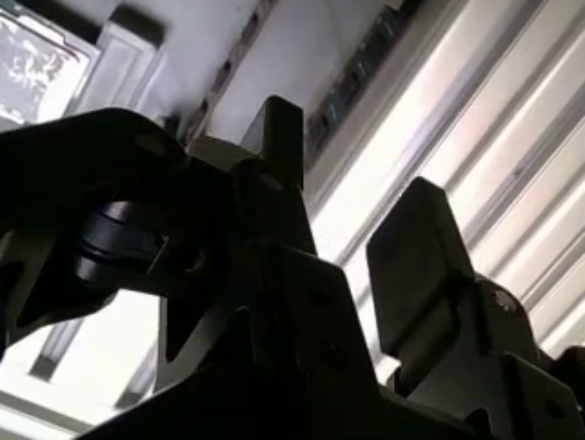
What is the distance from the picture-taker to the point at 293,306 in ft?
0.281

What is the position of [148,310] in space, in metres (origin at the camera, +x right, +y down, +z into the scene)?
(-0.058, 0.036, 0.293)

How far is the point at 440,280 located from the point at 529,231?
165 millimetres

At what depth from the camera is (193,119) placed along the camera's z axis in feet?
0.796

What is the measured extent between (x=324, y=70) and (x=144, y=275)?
0.145 m

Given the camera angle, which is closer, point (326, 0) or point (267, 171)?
point (267, 171)

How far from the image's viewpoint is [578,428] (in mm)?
89

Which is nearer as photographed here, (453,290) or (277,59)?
(453,290)

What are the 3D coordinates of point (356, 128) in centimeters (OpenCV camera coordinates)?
(2.2, -3.2, 24.9)

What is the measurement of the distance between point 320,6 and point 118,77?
0.067 metres

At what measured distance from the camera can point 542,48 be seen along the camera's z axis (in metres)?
0.238

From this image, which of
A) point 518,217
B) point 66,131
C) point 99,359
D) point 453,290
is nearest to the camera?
point 66,131

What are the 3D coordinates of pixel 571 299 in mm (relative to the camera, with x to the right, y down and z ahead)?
(115, 32, 292)

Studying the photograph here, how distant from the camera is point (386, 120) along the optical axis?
0.251 meters

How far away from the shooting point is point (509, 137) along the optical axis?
25.5 cm

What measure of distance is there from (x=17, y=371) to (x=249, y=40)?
0.178 m

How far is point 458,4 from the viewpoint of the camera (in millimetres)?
230

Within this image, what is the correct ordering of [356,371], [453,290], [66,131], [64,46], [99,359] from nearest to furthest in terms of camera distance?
[356,371] → [66,131] → [453,290] → [64,46] → [99,359]

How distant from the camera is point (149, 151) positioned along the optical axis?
0.357 ft

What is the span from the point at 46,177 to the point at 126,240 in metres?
0.015

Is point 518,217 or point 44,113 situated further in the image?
point 518,217

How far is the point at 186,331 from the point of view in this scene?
0.108 metres

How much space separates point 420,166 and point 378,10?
0.061 meters
